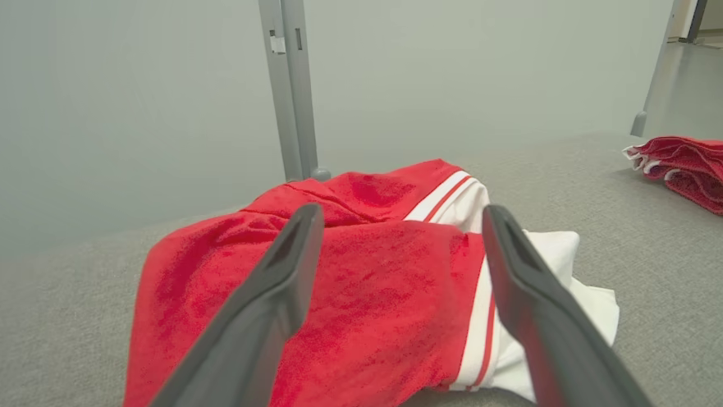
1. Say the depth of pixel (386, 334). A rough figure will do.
21 cm.
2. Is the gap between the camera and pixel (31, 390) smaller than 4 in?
Nope.
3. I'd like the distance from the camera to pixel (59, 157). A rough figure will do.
62 cm.
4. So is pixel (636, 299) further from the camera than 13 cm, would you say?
Yep.
